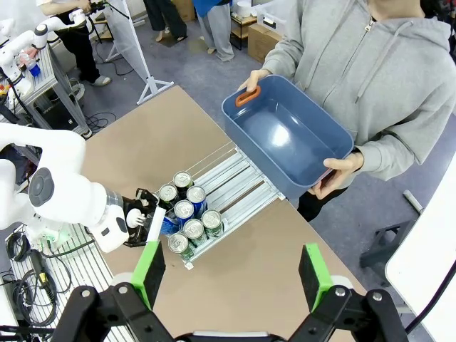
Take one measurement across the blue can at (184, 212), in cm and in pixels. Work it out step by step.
Actual size ≈ 5.3 cm
Opposite edges: (181, 201), (187, 220)
Size in pixels = √((187 - 181)² + (220 - 201)²) = 20 px
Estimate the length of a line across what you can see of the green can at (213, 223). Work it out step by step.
Actual size ≈ 4.7 cm
Opposite edges: (204, 227), (222, 220)
Size in pixels = √((222 - 204)² + (227 - 220)²) = 19 px
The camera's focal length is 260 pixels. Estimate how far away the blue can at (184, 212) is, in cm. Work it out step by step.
Depth = focal length × actual size / size in pixels = 260 × 5.3 / 20 = 68.9 cm
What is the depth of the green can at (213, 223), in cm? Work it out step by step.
Depth = focal length × actual size / size in pixels = 260 × 4.7 / 19 = 64.3 cm
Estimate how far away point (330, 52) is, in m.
0.52
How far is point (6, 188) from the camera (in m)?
0.61
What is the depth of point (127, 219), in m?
0.47
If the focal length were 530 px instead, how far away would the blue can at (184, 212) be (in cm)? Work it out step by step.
Depth = focal length × actual size / size in pixels = 530 × 5.3 / 20 = 140.4 cm
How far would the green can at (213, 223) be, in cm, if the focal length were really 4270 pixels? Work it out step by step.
Depth = focal length × actual size / size in pixels = 4270 × 4.7 / 19 = 1056.3 cm
